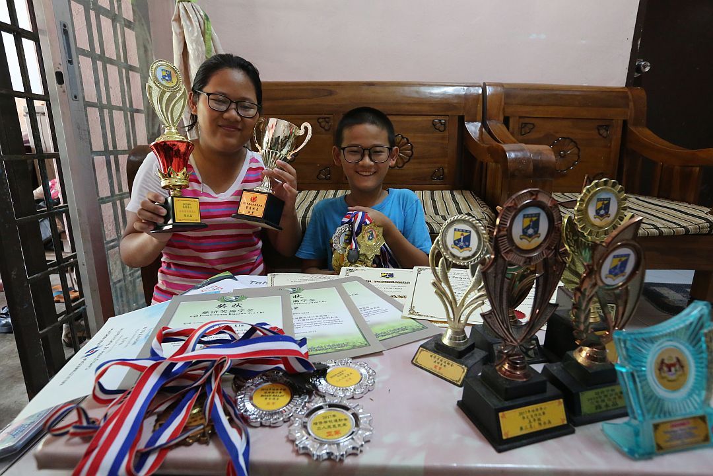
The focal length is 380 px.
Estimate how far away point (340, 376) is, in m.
0.50
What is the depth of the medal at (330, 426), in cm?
42.0
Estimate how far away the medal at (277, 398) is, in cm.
45.8
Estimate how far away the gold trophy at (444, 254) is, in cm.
53.7
